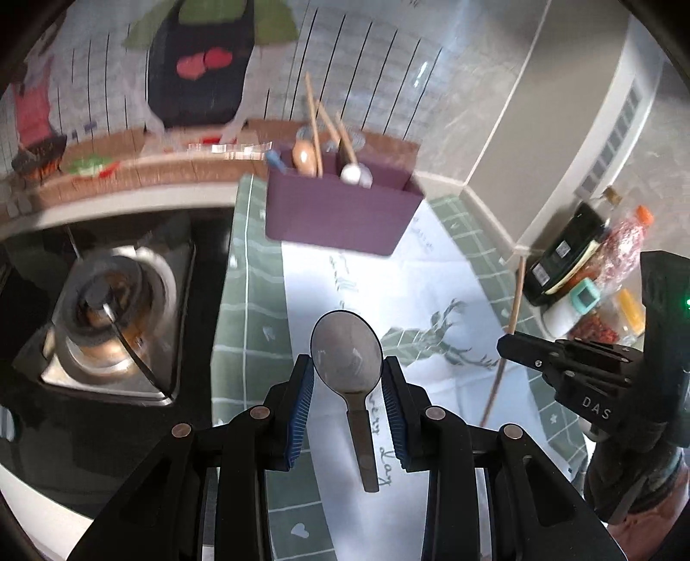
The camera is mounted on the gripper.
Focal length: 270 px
Operator: what's the real distance the surface at x=453, y=142 to the surface at x=284, y=386
(in mm) Reply in plain English.
Robot: Straight line: 522 mm.
Operator: Distance of the surface at x=457, y=354 from the lens (mm)? Reply in plain English.
Robot: Approximately 295 mm.
Operator: the camera and the surface at x=206, y=362 less than 100 mm apart? Reply YES or NO.
Robot: NO.
Operator: how far between the surface at x=206, y=362 and the surface at x=161, y=167
(in mm) Reply in plain English.
Robot: Around 346 mm, point to point.
Operator: Which has the lower depth value, the surface at x=284, y=386 or the surface at x=453, y=142? Reply in plain English.
Robot: Pretty sure it's the surface at x=284, y=386.
Operator: What is the direct line distance between the surface at x=457, y=354 and the surface at x=381, y=103 (mm)? Reply in plain English.
Robot: Around 393 mm, point to point.
Operator: Compute the depth of the surface at x=161, y=167 in camera coordinates. (in mm) Reply in plain English.
Robot: Estimated at 330 mm.
Operator: Work out how far the surface at x=381, y=103 is from the camera's viewpoint. (in mm) Reply in plain English.
Robot: Roughly 349 mm from the viewpoint.
